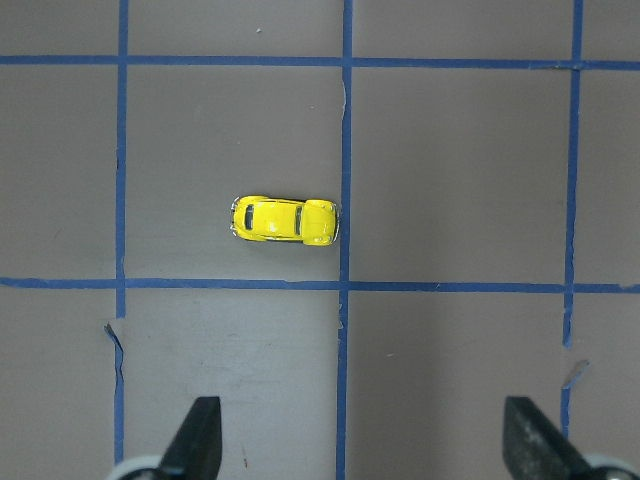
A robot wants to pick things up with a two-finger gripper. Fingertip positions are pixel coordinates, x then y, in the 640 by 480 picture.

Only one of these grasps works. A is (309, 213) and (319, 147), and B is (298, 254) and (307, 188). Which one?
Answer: B

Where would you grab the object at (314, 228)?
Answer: [[283, 249], [288, 190]]

